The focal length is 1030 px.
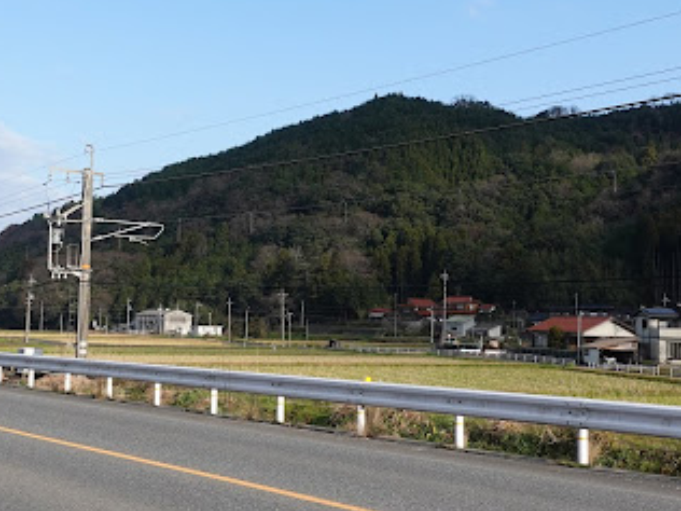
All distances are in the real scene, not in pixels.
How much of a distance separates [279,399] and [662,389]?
2461 cm

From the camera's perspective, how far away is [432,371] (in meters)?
51.7

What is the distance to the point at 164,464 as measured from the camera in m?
12.9

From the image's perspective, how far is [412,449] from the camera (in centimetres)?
1519

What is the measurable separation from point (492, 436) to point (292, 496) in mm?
6343

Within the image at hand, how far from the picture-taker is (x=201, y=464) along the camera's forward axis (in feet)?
42.4

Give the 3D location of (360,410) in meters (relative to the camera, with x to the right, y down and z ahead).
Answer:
(0.32, 2.55, 17.08)

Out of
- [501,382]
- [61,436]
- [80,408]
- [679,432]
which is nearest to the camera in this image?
[679,432]

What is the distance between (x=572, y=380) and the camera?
43889mm

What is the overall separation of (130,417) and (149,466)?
710 centimetres

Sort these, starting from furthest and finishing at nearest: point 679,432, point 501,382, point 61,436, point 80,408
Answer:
point 501,382, point 80,408, point 61,436, point 679,432

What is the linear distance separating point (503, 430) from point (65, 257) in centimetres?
2944

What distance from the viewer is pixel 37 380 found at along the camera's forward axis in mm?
28721

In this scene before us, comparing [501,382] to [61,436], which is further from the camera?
[501,382]

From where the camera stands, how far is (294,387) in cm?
1856

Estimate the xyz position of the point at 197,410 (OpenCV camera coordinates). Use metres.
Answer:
(-2.97, 3.20, 21.22)

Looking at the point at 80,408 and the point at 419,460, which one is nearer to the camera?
the point at 419,460

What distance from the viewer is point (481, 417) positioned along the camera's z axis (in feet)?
49.5

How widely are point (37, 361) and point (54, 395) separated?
10.9 feet

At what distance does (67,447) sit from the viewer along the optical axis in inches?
576

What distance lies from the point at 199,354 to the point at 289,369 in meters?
28.7

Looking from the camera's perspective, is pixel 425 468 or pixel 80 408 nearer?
pixel 425 468

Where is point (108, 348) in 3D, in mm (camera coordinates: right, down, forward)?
(-17788, 7109, 78370)
